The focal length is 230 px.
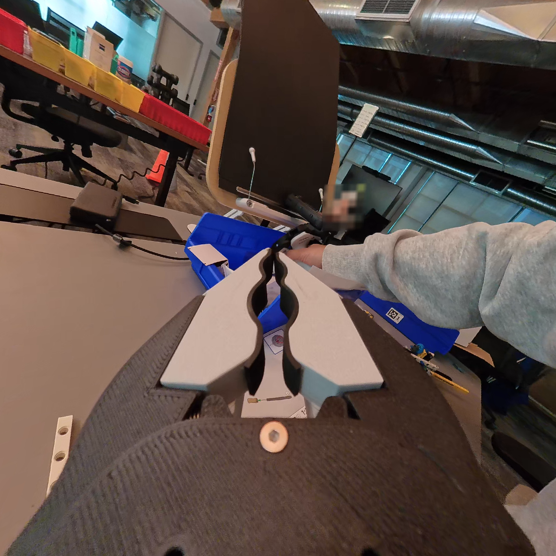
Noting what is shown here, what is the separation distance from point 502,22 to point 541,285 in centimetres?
307.4

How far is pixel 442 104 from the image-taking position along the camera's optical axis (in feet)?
13.666

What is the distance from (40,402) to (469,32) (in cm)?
350.3

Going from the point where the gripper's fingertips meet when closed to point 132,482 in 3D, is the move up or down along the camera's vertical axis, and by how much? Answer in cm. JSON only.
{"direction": "down", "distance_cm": 5.3}

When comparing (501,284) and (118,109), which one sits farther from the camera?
(118,109)

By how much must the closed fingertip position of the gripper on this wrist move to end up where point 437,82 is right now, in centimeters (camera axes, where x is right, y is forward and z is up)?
(255.4, 359.2, 312.5)

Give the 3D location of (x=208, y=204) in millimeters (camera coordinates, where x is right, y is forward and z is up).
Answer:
(-942, 3155, 993)

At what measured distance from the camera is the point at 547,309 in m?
0.266

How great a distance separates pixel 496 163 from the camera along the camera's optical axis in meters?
4.209

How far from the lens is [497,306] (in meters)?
0.299

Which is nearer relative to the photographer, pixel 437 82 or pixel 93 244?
pixel 93 244

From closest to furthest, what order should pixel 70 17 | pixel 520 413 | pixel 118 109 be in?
pixel 118 109
pixel 520 413
pixel 70 17

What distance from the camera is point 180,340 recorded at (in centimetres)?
7.7

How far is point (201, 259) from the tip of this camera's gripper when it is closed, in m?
0.234

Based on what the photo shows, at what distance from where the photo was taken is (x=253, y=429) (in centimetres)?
5.1

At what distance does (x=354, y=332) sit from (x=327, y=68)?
0.685 meters

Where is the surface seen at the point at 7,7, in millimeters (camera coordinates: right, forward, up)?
(-1544, 1331, 1541)

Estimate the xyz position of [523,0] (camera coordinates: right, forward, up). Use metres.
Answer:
(1.938, 1.842, 2.194)

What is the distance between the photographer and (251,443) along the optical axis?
0.049m

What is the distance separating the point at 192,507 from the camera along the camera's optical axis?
41 mm

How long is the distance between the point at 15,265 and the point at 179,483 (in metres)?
0.343

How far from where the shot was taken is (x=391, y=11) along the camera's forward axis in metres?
2.347

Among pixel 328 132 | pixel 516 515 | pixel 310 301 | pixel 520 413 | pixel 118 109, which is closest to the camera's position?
pixel 310 301

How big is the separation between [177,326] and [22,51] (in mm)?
1672

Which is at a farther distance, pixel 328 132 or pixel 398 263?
pixel 328 132

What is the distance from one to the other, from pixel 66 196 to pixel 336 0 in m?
4.256

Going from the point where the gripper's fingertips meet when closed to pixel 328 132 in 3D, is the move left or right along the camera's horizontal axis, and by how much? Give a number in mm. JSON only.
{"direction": "right", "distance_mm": 118}
